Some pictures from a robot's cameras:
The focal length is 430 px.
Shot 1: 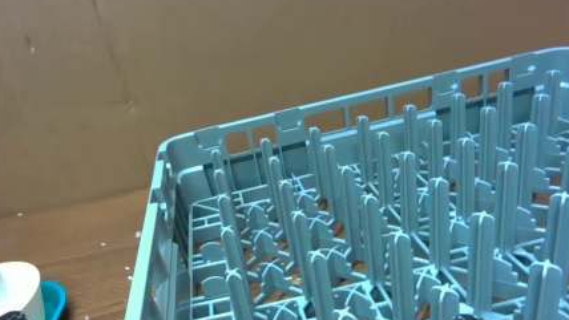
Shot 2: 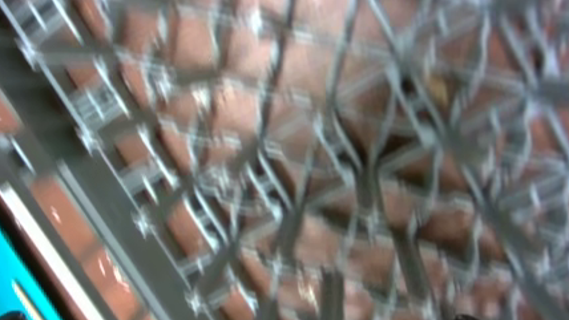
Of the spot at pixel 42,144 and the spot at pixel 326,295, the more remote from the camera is the spot at pixel 326,295.
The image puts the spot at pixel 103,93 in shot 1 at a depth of 0.57 m.
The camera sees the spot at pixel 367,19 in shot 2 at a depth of 0.26 m.
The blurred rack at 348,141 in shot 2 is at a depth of 0.28 m.
